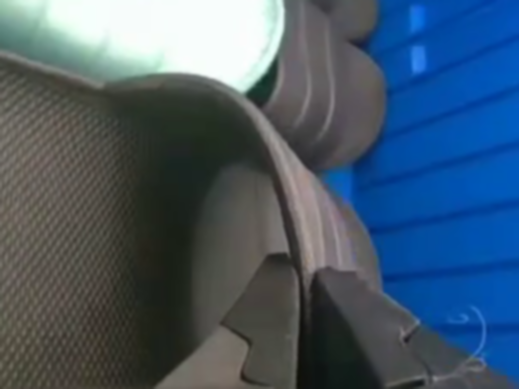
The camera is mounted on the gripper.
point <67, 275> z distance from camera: 17.1 centimetres
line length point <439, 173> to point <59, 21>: 23.6 centimetres
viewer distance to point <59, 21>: 19.2 centimetres
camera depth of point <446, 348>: 6.8 centimetres
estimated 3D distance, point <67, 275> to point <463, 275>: 22.4 centimetres
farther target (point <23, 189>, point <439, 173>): point <439, 173>
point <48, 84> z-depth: 17.8 centimetres
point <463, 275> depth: 31.2 centimetres
